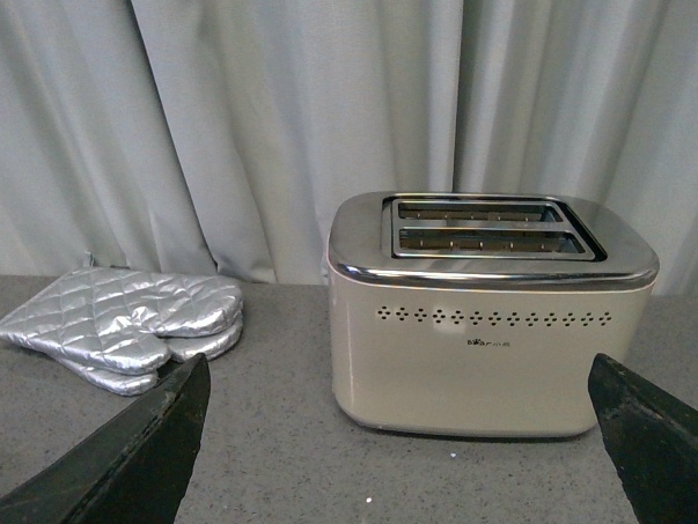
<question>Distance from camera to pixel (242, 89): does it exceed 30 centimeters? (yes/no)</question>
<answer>Yes.</answer>
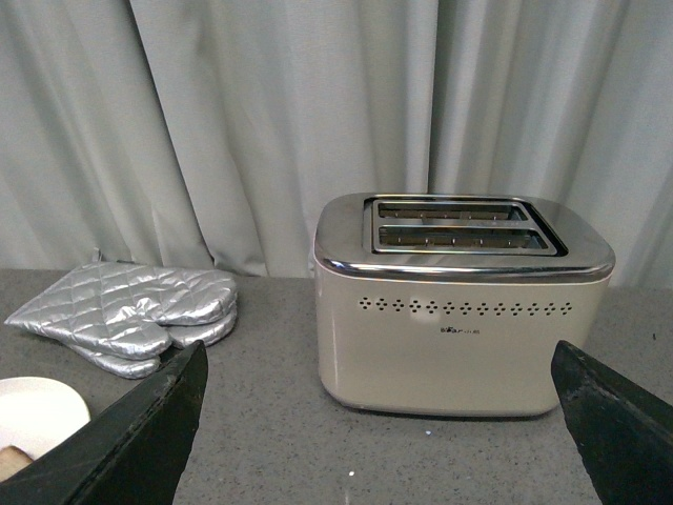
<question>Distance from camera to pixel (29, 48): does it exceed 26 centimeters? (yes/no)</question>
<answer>Yes.</answer>
